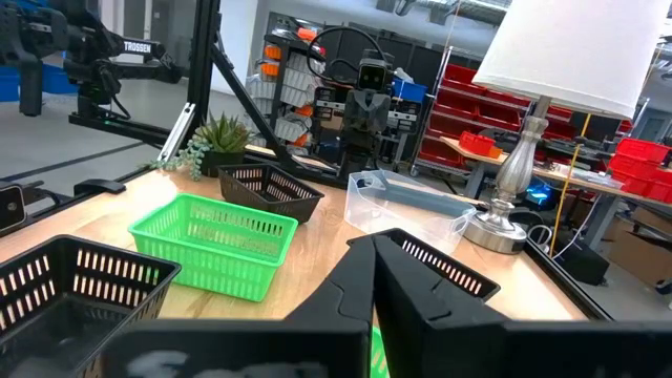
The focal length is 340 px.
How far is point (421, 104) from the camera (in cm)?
420.6
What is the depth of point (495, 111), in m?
4.344
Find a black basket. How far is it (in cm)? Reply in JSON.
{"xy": [263, 184], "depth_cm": 61.2}
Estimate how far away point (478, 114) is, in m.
4.286
